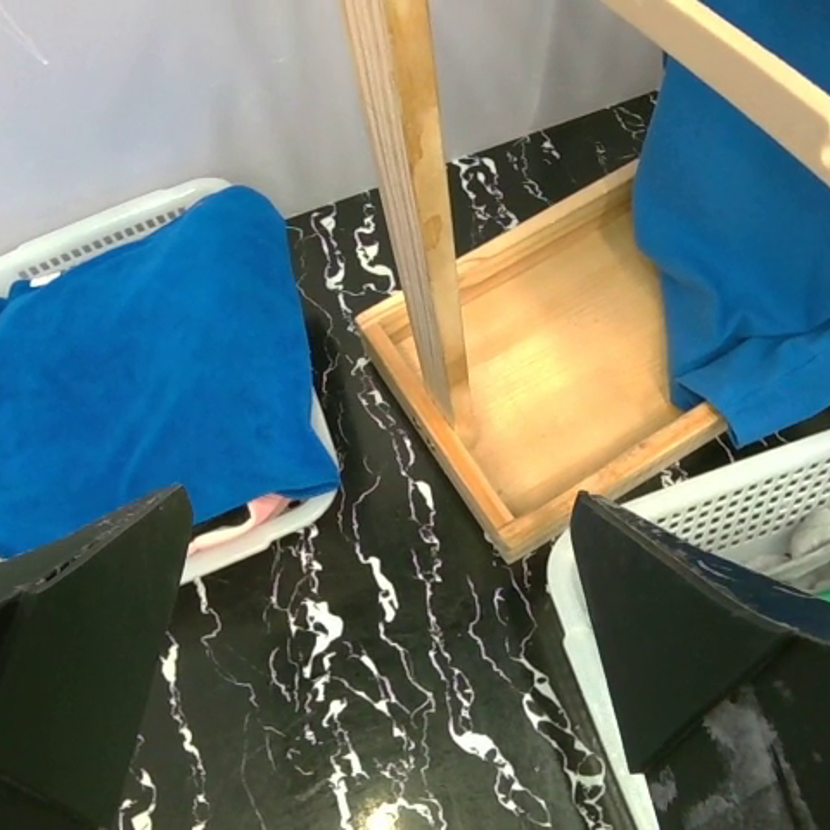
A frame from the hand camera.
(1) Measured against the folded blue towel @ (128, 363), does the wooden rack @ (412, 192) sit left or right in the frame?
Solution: right
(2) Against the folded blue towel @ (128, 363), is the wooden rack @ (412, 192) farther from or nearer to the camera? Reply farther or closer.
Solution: closer
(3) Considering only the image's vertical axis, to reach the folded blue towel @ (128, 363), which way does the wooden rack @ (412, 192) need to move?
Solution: down
